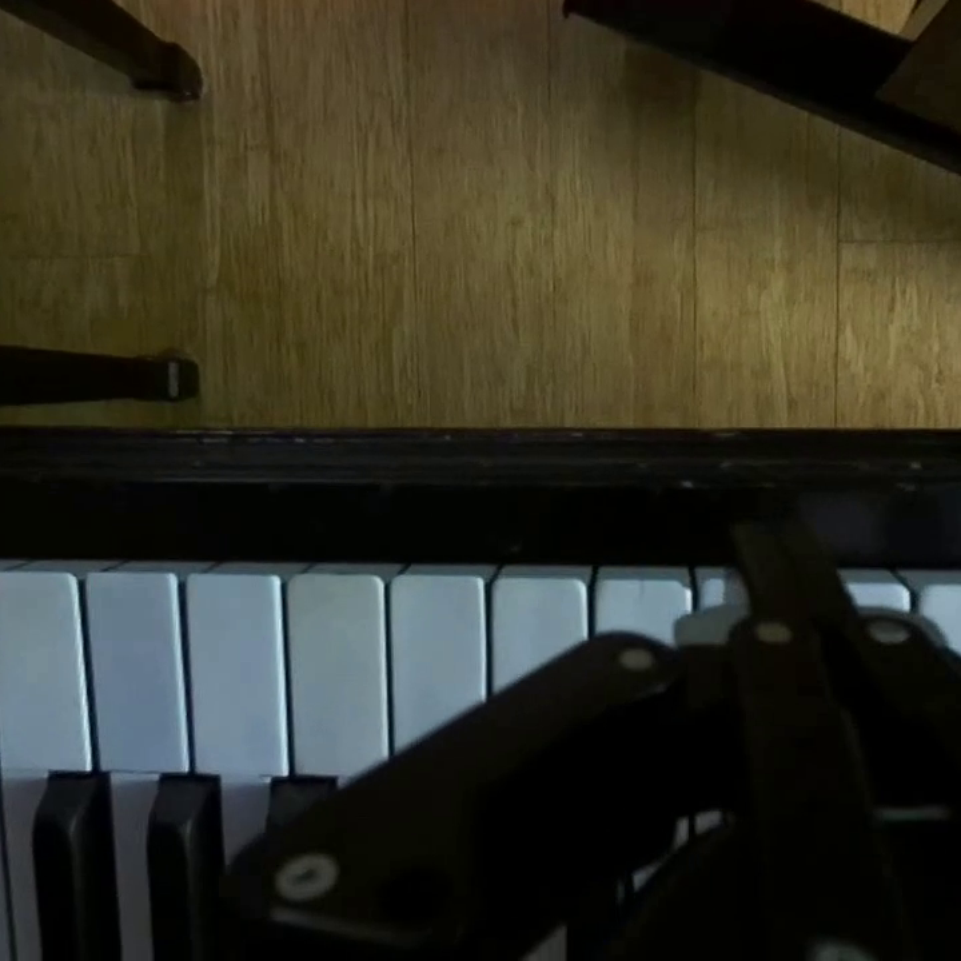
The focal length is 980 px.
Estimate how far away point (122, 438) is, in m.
0.265
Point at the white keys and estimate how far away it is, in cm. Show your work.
Pixel: (235, 654)
Edge pixels: (192, 713), (285, 709)
Apparent size = sqrt((285 - 192)^2 + (713 - 709)^2) = 93 px
Actual size ≈ 2.2 cm
Depth = focal length * actual size / apparent size = 980 * 2.2 / 93 = 23.2 cm
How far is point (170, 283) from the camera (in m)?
0.957
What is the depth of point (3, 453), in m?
0.255
